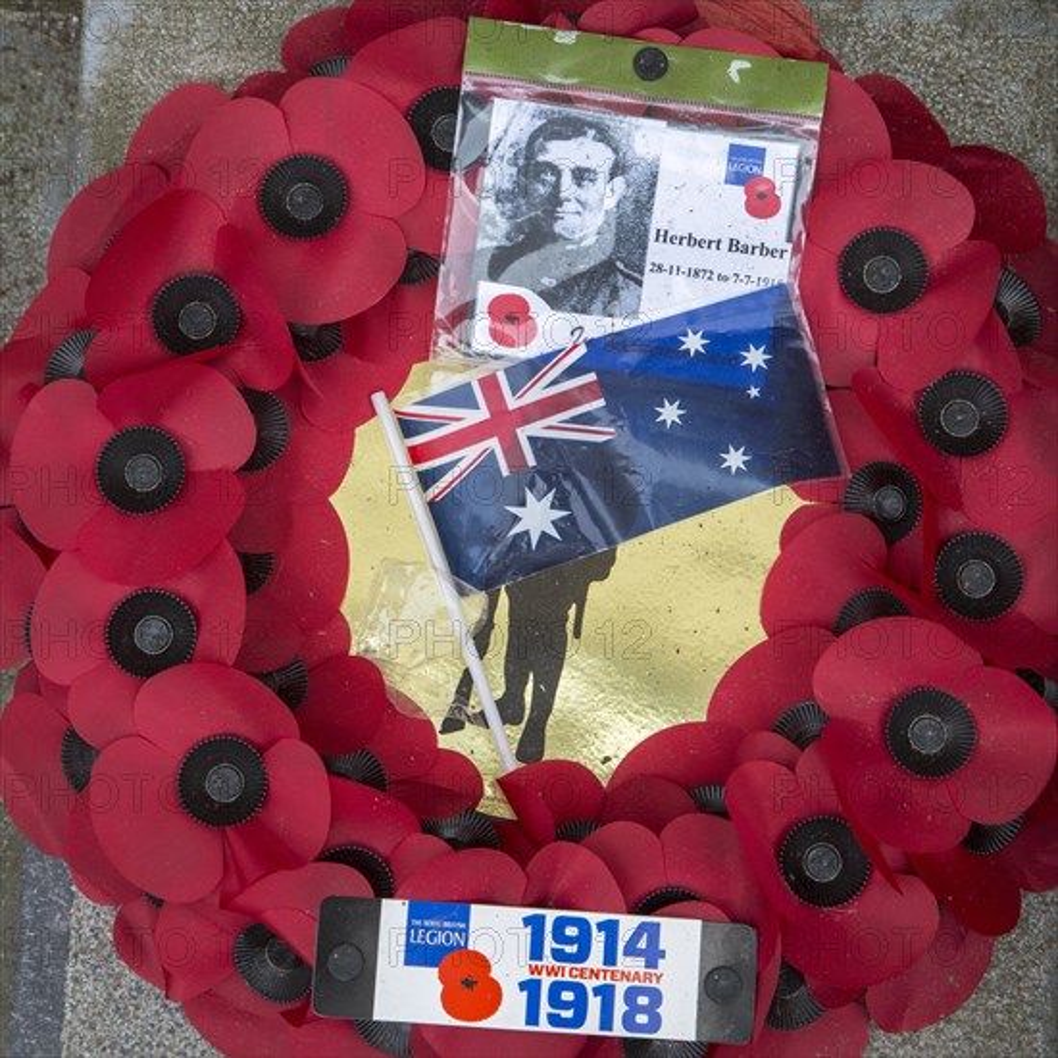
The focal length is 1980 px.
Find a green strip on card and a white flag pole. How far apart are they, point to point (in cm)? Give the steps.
Green strip on card: at (622, 70), depth ≈ 75.6 cm
White flag pole: at (441, 574), depth ≈ 77.3 cm
Offset across the image ≈ 20.5 cm
Depth offset = 77.3 - 75.6 = 1.7 cm
Distance = sqrt(offset across the image^2 + depth offset^2) = sqrt(20.5^2 + 1.7^2) = 20.6 cm
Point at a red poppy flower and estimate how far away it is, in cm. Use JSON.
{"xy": [237, 953], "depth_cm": 72.0}
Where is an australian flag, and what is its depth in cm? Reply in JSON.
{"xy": [620, 435], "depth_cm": 77.7}
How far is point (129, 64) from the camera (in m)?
0.840
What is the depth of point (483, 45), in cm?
75.5
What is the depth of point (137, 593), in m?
0.726
